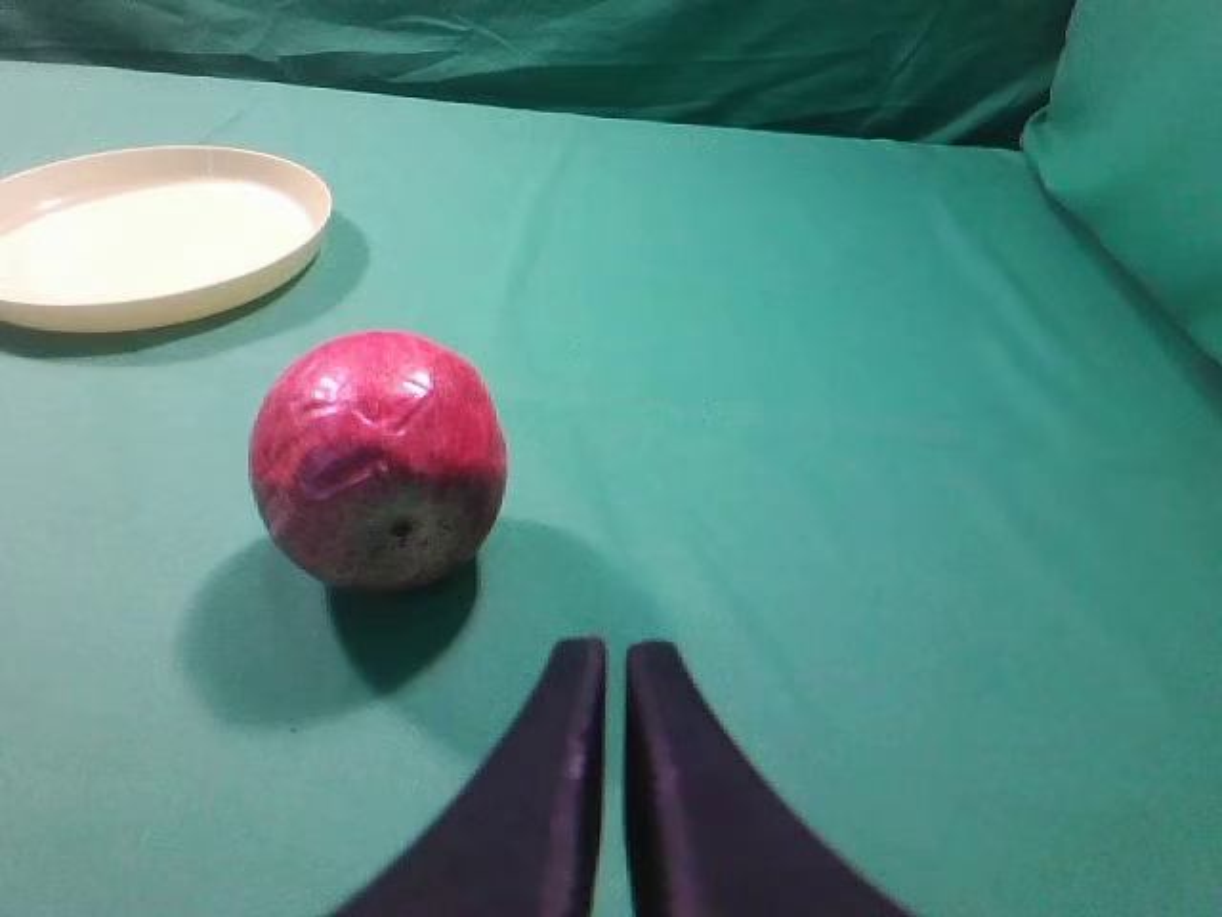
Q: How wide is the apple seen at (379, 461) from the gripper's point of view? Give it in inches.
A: ~2.9 in
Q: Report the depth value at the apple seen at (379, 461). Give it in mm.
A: ~267 mm
